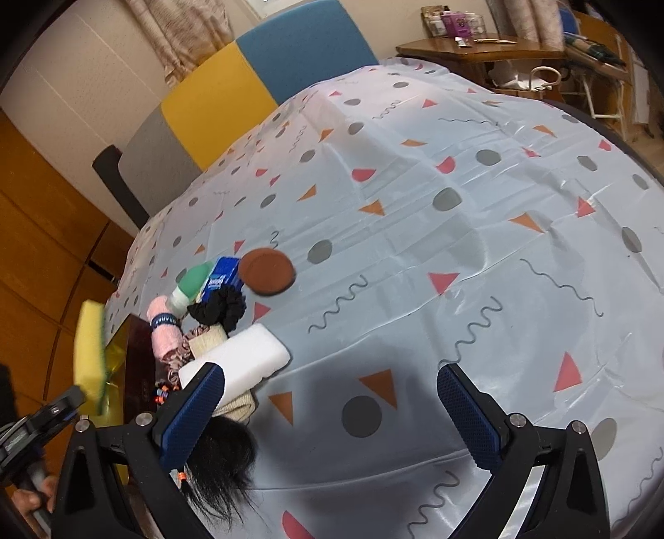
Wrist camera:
<question>Give me the depth of the surface at <144, 253>.</question>
<answer>Maybe 59.8 centimetres.</answer>
<question>What depth would a depth sensor at the camera report for the brown disc at <268, 272>?</question>
<answer>Depth: 24.8 centimetres.</answer>
<question>Quick one: depth of the surface at <383, 178>?</question>
<answer>That's 27.3 centimetres.</answer>
<question>I need to know which is nearer the camera, the pale blue tablecloth at <415, 232> or the surface at <367, 464>.</question>
<answer>The surface at <367, 464> is in front.</answer>
<question>The surface at <245, 441> further away than the surface at <267, 167>? Return a boolean.</question>
<answer>False</answer>
